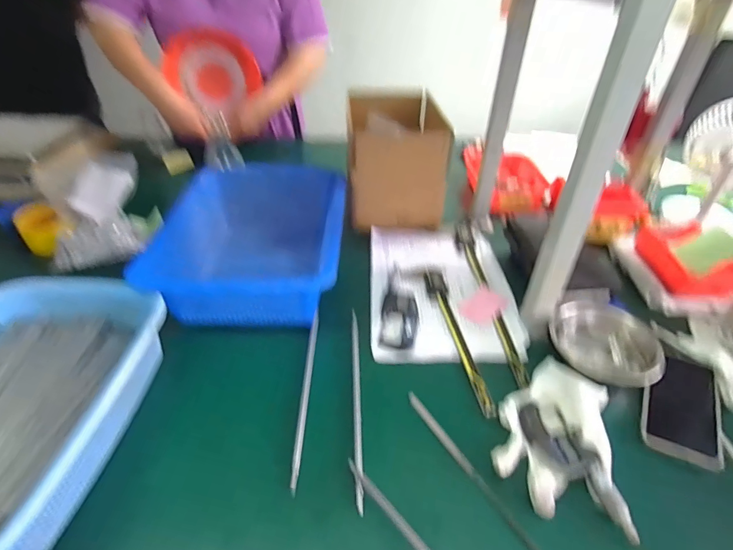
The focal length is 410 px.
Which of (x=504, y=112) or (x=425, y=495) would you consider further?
(x=504, y=112)

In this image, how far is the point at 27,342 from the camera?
19.86 inches

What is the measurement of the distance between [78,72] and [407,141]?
3.618 ft

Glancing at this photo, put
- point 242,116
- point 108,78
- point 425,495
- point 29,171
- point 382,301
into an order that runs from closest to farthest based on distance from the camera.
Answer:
point 425,495
point 382,301
point 29,171
point 242,116
point 108,78

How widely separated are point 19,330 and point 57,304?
4.9 centimetres

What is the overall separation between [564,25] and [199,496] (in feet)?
3.540

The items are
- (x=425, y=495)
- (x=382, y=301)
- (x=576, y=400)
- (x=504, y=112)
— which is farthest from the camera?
(x=504, y=112)

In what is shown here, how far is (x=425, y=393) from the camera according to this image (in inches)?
20.32

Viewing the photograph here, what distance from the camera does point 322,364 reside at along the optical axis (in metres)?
0.546

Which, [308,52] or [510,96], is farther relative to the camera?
[308,52]

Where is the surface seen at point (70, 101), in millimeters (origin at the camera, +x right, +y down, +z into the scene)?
(-902, -528, 1260)

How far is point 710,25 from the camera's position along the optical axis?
0.603 meters

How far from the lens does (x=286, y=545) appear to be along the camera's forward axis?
1.275ft

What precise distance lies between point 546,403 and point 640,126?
0.551 metres

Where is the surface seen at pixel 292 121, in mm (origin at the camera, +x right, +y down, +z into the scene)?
(-199, -418, 1122)

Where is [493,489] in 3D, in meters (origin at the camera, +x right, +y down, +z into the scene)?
(0.128, 0.217, 0.417)

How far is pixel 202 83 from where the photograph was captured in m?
0.923

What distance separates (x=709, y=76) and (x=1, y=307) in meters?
1.847

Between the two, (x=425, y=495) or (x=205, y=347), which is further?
(x=205, y=347)

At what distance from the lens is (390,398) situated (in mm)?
510

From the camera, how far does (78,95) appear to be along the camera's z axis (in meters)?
1.266

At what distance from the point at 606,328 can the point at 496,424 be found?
200 mm

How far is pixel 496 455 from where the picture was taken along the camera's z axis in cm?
42.5
